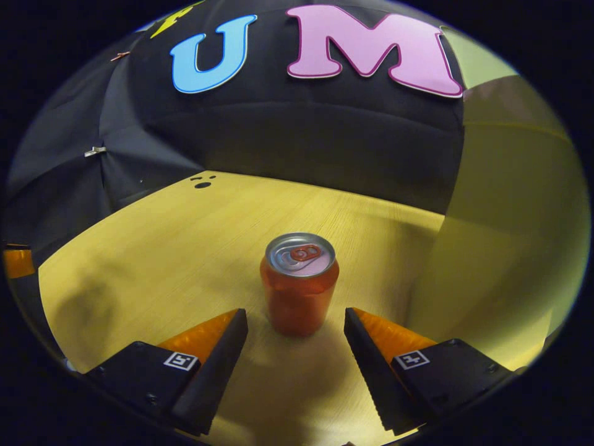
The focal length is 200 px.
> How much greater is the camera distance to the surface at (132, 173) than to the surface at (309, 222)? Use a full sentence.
Measured from the camera, the surface at (132, 173) sits behind the surface at (309, 222) by 21 centimeters.
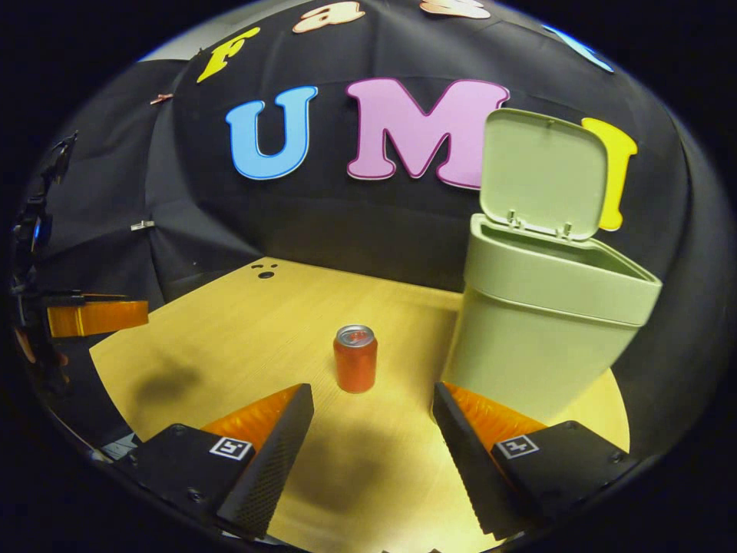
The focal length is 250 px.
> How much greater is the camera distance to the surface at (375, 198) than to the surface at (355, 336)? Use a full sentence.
Measured from the camera, the surface at (375, 198) sits behind the surface at (355, 336) by 25 centimeters.
